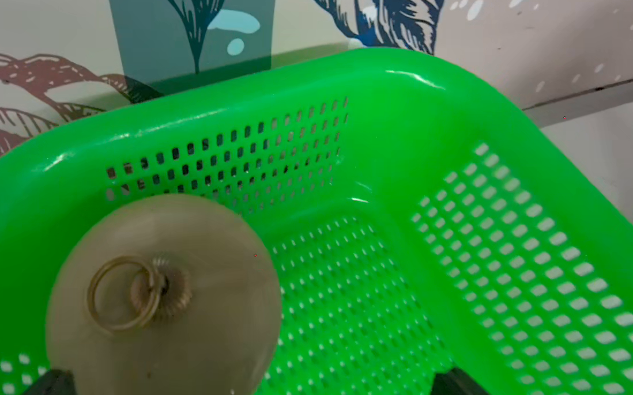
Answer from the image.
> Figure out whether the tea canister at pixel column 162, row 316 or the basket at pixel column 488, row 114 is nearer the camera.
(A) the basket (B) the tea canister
B
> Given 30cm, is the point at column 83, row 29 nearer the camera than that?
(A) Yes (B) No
A
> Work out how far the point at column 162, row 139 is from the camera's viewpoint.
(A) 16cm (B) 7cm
A
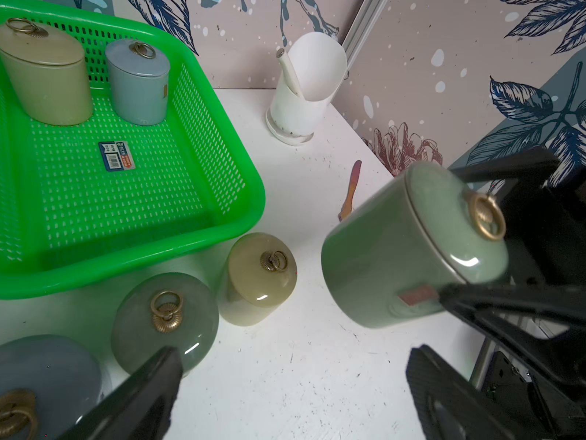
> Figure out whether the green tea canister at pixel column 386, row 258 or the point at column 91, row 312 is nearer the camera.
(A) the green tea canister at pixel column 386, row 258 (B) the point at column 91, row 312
A
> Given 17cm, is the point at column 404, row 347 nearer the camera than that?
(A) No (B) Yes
A
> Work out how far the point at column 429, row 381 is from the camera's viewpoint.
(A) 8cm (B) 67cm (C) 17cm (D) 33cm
A
